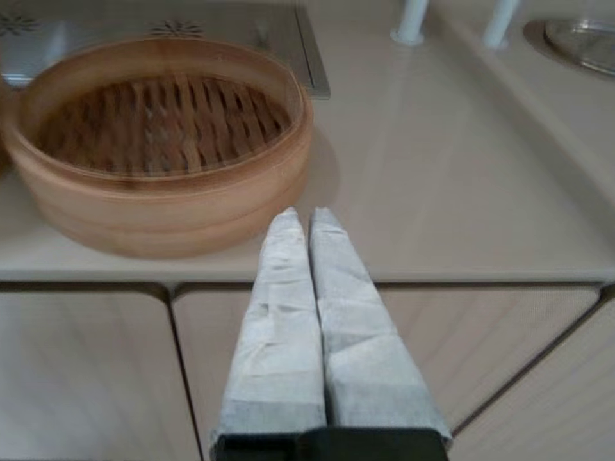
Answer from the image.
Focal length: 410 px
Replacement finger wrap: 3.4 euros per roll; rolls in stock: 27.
> i need the depth for the spot at (x=359, y=61)
[cm] Roughly is fine. Number only.
60
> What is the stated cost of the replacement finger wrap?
3.4 euros per roll
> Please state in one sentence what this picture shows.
The picture shows a gripper with two pale, wrapped fingers in front of a light-coloured countertop on which a round woven-bottomed steamer basket rests.
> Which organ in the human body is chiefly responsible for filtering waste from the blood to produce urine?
The kidney
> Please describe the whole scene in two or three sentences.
A pale countertop stands above light-coloured cabinet fronts, with a round wooden steamer on its left side and a flat panel with dark floral markings behind it. Two white posts stand towards the back, and a shiny metallic object is partly visible at the upper right. The closed fingers of a gripper, covered in a whitish wrapping, extend from the bottom of the view.
> From where this photo was taken, how far away is the low basket seen at (x=159, y=148)? [cm] Roughly is fine. Number only.
37
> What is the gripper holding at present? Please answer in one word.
Nothing
